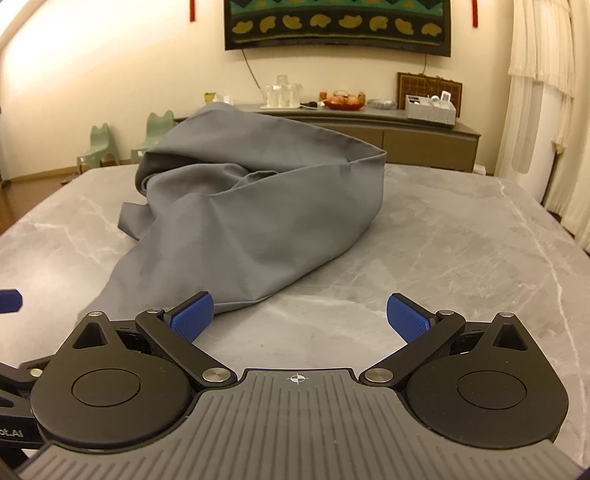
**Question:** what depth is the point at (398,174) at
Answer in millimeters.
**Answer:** Roughly 548 millimeters from the viewpoint.

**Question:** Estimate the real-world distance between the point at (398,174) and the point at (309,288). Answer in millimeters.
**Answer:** I get 383 millimeters.

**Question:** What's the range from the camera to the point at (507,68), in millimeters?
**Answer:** The depth is 1194 millimeters.

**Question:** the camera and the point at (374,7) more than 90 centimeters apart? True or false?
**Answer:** True

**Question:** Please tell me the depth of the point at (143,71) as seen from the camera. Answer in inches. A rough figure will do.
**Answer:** About 64 inches from the camera.

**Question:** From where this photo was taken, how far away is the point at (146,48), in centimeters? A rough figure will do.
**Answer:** Close to 150 centimeters.

